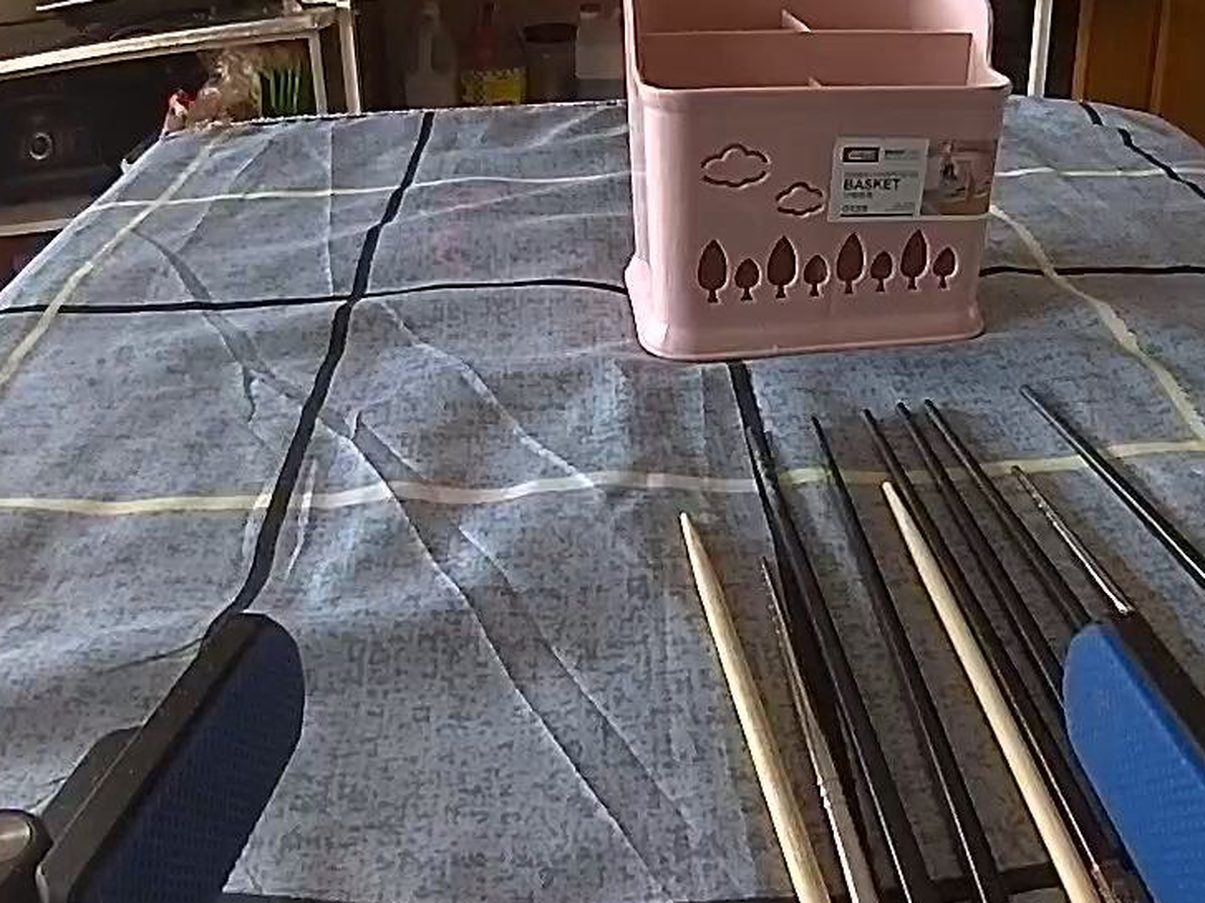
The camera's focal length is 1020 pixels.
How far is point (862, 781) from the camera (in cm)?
22.3
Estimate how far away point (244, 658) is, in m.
0.096
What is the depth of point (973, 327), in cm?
42.7
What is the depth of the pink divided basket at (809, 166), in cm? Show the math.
Actual size ≈ 14.5 cm
Edges: (630, 168), (995, 163)
Size in the image = √((995 - 630)² + (168 - 163)²) = 365 px
Depth = focal length × actual size / size in the image = 1020 × 14.5 / 365 = 40.5 cm
